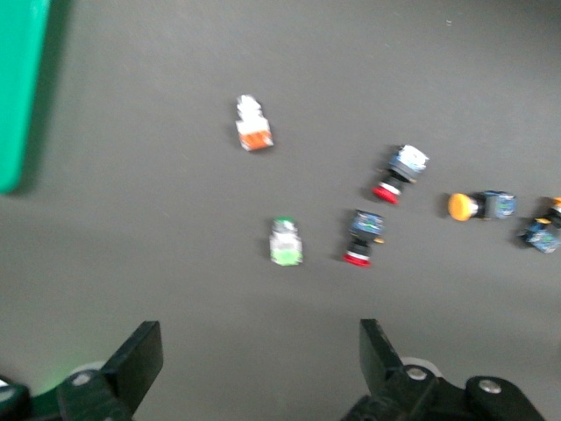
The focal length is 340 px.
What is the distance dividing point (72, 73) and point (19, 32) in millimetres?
72

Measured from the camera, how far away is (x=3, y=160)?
45.8 cm

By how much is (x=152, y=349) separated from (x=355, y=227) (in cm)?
37.1

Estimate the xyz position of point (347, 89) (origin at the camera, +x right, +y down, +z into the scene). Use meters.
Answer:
(0.087, -0.168, 0.459)

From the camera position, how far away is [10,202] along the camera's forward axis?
0.472m

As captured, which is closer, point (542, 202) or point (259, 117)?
point (259, 117)

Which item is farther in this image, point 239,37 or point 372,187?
point 372,187

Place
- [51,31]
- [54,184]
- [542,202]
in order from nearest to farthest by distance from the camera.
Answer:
1. [51,31]
2. [54,184]
3. [542,202]

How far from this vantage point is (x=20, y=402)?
0.096m

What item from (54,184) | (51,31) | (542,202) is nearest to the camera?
(51,31)

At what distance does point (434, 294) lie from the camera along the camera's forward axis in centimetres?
53.1

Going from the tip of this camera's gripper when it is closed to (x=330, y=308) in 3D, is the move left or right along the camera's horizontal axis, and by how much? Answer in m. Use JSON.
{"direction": "right", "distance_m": 0.083}

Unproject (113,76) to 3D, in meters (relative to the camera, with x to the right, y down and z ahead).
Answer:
(-0.223, -0.180, 0.442)

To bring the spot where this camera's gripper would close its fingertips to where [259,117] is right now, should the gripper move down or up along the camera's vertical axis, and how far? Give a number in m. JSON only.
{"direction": "up", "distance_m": 0.187}

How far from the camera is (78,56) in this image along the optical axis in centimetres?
43.4

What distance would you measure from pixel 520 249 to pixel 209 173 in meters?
0.484

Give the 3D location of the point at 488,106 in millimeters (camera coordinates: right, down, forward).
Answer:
(288, -151, 471)

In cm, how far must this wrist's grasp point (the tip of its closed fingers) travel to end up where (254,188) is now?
33.6

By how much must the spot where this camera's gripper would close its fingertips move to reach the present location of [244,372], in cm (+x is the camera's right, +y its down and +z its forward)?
(-5.1, 19.3, 38.3)

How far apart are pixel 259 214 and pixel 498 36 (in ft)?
1.325

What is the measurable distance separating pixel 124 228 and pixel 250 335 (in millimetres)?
249

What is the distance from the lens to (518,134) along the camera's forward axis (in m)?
0.482

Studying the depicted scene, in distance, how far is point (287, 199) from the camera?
48.9 cm

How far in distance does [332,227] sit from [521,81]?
33.0cm

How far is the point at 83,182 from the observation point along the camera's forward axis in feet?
1.543

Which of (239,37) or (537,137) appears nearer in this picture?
(239,37)

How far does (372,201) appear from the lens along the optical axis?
494 millimetres
